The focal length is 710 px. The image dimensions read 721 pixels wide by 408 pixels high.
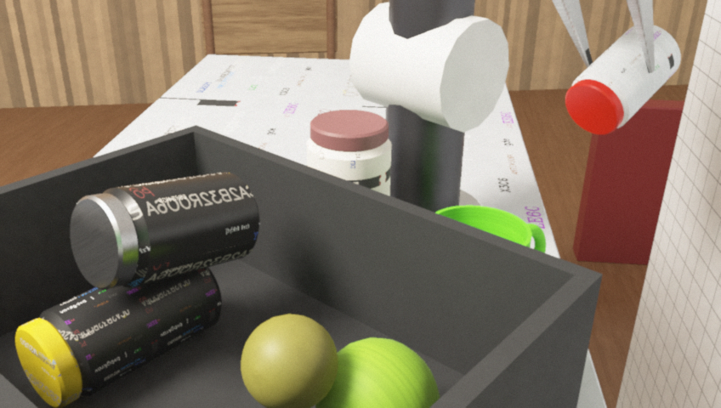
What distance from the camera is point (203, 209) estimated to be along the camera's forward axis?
0.495 metres

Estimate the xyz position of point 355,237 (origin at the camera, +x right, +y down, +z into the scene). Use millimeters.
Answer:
(-4, 26, 559)

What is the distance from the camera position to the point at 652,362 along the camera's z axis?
56.70 inches

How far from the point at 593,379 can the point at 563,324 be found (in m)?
0.152

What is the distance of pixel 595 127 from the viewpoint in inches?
36.74

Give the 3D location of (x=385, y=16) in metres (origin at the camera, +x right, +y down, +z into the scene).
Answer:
(0.023, -0.169, 0.640)

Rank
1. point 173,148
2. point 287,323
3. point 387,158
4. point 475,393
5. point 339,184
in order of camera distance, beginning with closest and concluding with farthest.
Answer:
point 475,393, point 287,323, point 339,184, point 387,158, point 173,148

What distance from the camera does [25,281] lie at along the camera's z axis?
56.9 centimetres

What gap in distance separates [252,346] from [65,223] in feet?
0.857

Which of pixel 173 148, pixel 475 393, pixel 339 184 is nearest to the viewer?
pixel 475 393

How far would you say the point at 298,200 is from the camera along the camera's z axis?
0.590m

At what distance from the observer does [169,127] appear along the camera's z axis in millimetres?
1008

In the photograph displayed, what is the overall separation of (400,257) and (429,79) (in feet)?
0.522

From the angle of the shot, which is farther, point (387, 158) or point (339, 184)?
point (387, 158)

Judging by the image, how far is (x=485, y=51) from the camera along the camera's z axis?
2.023ft

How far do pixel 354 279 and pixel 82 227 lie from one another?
21.3 cm

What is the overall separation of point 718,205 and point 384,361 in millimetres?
946

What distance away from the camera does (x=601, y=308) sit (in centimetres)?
210.2

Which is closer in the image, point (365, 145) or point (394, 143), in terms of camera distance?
point (365, 145)

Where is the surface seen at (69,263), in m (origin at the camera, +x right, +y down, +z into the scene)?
(-0.244, 0.050, 0.595)

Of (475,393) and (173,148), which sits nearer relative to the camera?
(475,393)

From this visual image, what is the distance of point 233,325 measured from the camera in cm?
58.3

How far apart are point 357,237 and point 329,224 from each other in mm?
30
